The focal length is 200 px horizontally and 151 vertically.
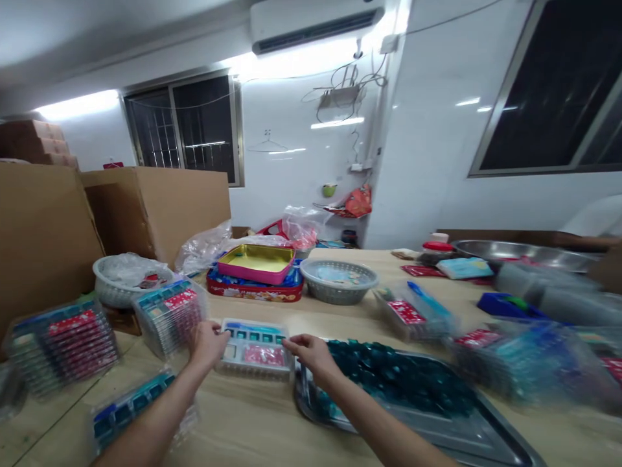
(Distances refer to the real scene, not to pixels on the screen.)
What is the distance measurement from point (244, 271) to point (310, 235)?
447 mm

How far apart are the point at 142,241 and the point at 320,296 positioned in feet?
2.18

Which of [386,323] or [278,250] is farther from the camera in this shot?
[278,250]

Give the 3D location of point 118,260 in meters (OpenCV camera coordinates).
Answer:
(-0.473, 0.094, 0.381)

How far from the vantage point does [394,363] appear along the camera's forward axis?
516mm

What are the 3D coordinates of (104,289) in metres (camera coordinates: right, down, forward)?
(-0.495, 0.192, 0.357)

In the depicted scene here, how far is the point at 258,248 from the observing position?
909 mm

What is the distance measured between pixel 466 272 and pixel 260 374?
0.99 m

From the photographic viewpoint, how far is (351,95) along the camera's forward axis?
5.821 feet

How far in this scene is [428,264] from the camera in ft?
4.00

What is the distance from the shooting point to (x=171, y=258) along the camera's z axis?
0.65 m

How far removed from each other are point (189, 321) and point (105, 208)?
68.1 cm

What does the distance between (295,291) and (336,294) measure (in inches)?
4.72

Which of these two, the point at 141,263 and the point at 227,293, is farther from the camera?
the point at 227,293

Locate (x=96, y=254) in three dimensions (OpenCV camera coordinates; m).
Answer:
(-0.651, 0.091, 0.443)

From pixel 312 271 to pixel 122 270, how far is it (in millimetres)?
633

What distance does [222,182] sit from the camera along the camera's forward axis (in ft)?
3.37

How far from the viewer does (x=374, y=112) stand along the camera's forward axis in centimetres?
183.9

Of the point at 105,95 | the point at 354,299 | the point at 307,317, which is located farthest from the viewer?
the point at 105,95

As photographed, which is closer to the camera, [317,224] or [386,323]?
[386,323]

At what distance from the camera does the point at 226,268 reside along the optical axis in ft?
2.23

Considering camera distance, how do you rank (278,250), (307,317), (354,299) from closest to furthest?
(307,317) → (354,299) → (278,250)

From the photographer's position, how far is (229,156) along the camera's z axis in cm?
207.1
